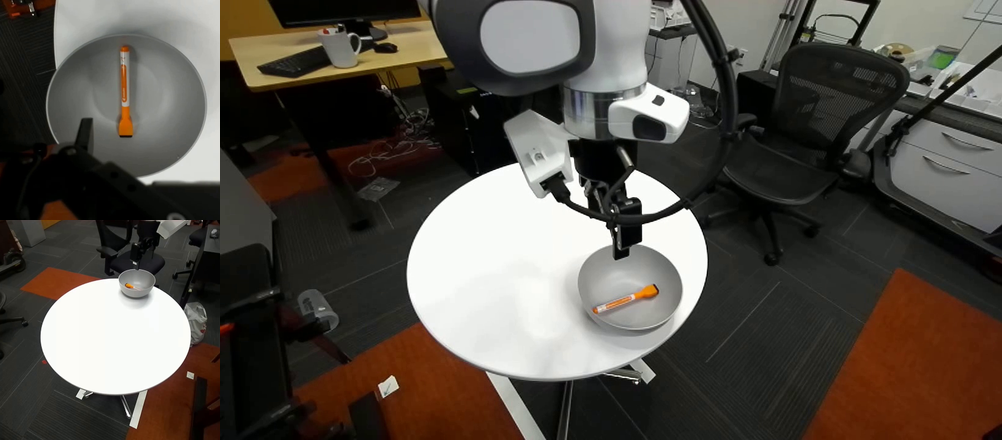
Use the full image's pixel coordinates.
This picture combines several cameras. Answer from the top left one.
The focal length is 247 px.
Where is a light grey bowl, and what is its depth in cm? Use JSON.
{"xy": [174, 105], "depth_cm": 31.4}
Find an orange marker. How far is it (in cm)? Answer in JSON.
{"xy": [125, 85], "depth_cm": 30.9}
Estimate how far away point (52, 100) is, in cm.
26.2
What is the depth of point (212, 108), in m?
0.33
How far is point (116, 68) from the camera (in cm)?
31.1
